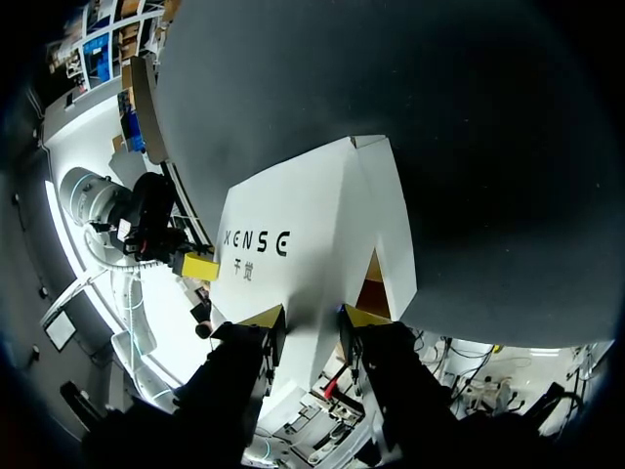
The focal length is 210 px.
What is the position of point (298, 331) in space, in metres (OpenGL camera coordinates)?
(-0.009, -0.053, -0.104)

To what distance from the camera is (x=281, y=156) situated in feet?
0.68

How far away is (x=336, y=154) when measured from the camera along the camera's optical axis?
0.10 meters

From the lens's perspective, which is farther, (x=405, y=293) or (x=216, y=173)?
(x=216, y=173)

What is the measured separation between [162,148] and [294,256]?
182.3cm

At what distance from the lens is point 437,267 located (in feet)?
0.48

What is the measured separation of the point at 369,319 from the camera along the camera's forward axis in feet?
0.28

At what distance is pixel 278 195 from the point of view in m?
0.13

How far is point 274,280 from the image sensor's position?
0.12 metres

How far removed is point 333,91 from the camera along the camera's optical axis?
0.422ft

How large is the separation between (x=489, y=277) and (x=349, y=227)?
12.3 cm

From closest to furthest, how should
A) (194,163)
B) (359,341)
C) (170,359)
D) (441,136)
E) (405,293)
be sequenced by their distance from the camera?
(359,341) → (441,136) → (405,293) → (194,163) → (170,359)

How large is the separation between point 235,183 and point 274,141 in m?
0.14

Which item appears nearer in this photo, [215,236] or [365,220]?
[365,220]

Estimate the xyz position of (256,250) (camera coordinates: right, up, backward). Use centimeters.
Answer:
(-4.2, -1.1, -14.5)

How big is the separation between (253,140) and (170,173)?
1227mm

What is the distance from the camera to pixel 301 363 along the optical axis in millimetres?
101

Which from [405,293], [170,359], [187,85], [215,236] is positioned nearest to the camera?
[405,293]

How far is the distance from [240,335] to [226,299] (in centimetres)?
12.9

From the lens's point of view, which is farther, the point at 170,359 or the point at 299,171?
the point at 170,359

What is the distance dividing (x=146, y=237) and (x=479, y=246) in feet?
1.12

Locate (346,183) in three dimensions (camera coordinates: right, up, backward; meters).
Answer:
(0.015, 0.025, -0.098)

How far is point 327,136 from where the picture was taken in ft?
0.51
